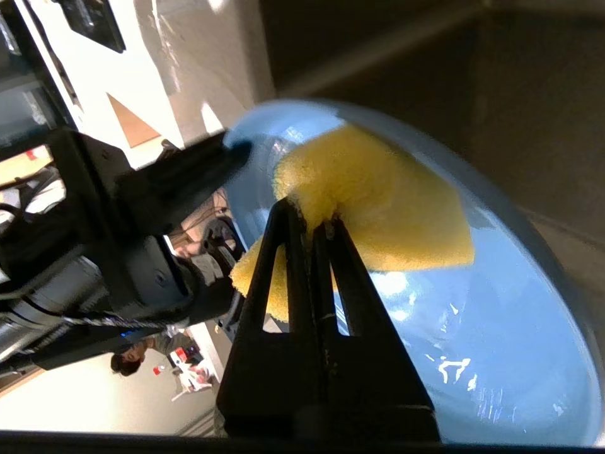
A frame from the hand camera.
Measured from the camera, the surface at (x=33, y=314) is 21.2 cm away.
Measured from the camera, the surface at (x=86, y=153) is 20.8 cm away.
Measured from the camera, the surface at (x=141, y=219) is 21.0 cm away.
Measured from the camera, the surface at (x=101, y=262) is 19.8 cm away.
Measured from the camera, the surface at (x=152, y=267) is 21.7 cm away.
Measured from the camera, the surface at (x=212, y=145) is 20.7 cm away.
